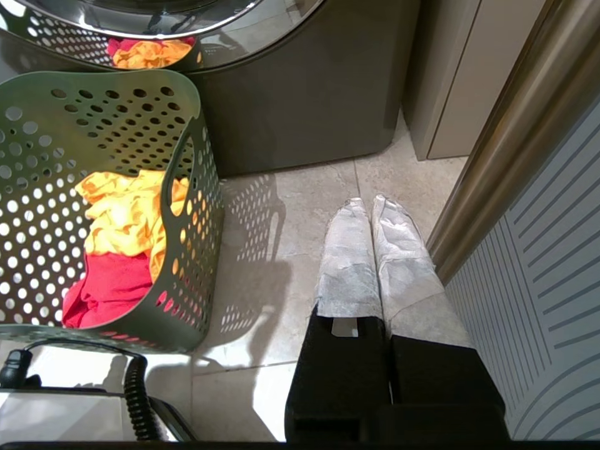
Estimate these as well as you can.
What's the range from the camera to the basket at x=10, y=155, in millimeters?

605 millimeters.

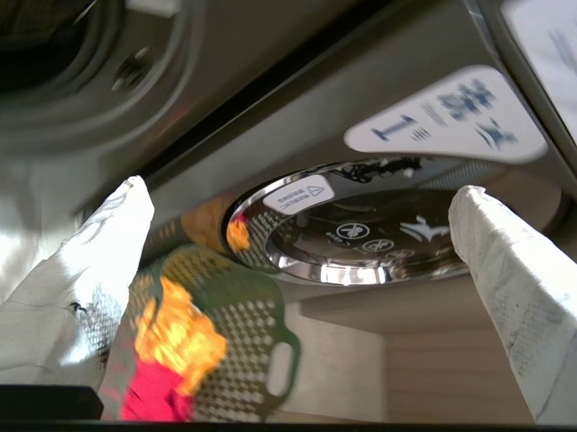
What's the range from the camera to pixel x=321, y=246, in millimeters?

724 millimeters.

